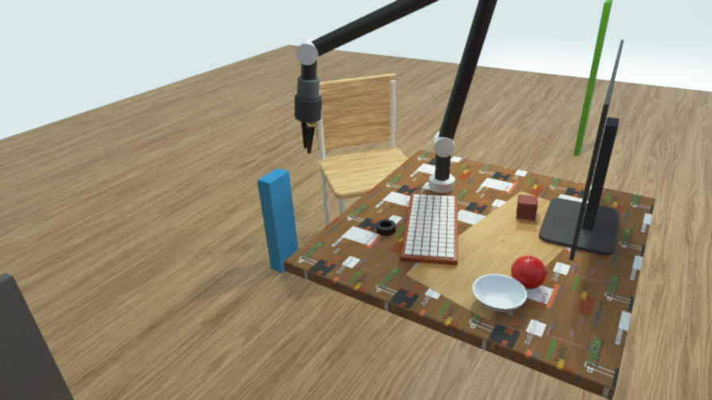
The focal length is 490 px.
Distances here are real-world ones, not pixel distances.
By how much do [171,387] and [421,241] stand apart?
1.259 metres

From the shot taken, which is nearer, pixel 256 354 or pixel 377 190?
pixel 377 190

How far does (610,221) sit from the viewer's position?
1.227m

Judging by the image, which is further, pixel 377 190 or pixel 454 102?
pixel 377 190

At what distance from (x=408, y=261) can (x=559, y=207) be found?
46.3cm

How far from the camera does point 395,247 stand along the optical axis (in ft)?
3.882

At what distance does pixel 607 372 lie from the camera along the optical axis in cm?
84.0

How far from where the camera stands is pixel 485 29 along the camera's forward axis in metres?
1.181

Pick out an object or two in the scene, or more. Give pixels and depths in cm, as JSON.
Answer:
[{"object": "keyboard", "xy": [431, 230], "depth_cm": 121.4}, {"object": "block", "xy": [527, 207], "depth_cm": 124.6}, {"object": "bowl", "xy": [499, 292], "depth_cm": 102.1}]

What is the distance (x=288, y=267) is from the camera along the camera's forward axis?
3.773 ft

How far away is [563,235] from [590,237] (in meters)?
0.059

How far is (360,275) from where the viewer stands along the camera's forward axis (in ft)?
3.588

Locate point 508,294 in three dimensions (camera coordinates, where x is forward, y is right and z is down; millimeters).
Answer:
(1012, 317, 195)

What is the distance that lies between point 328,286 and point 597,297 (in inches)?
22.25

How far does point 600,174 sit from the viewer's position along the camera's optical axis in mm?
1122

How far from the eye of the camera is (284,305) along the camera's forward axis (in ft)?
7.317

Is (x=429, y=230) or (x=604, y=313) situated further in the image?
(x=429, y=230)

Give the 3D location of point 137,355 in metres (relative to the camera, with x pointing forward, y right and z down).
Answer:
(2.007, -0.899, 0.638)
